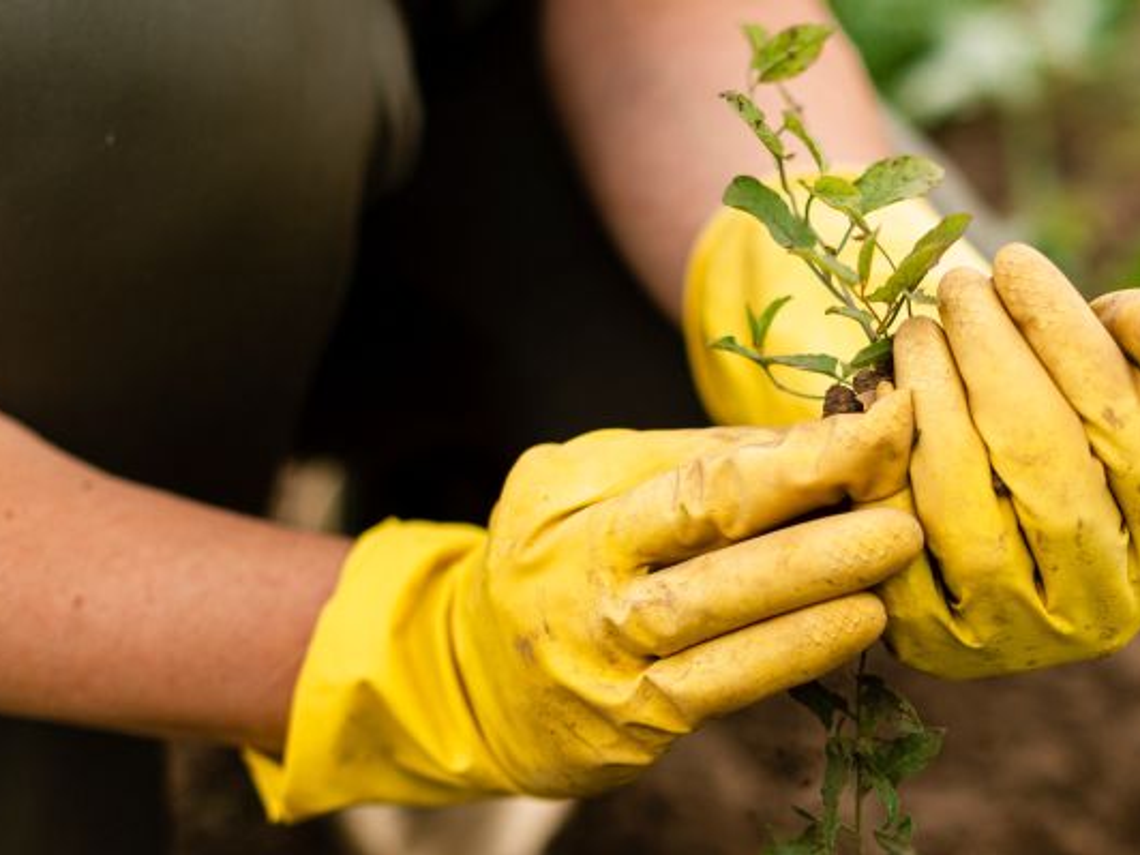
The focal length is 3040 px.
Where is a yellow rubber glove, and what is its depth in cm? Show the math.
Position in the image: (592, 613)
Opposite edges: (251, 761), (901, 478)
Size in the image = √((901 − 251)² + (761 − 478)²) = 709 px
Physical size ≈ 20.4 cm
Depth = focal length × physical size / size in the image = 3040 × 20.4 / 709 = 87.5 cm
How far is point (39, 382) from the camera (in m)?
0.97
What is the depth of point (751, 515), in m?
0.84
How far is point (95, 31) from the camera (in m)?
0.94
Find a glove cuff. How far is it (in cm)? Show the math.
Position in the image: (382, 684)
Opposite edges: (346, 806), (431, 523)
Size in the image = √((431 − 346)² + (806 − 523)²) = 295 px
Physical size ≈ 9.1 cm
Depth = focal length × physical size / size in the image = 3040 × 9.1 / 295 = 93.8 cm
